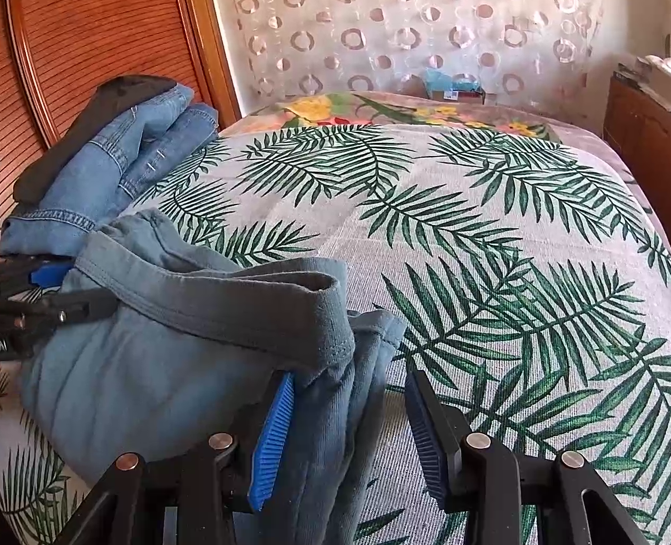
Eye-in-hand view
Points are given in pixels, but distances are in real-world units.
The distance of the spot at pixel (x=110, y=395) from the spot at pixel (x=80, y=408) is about 2 centimeters.
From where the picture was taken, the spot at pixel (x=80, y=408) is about 12 centimeters away.
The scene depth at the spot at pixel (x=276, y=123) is 107 centimeters.
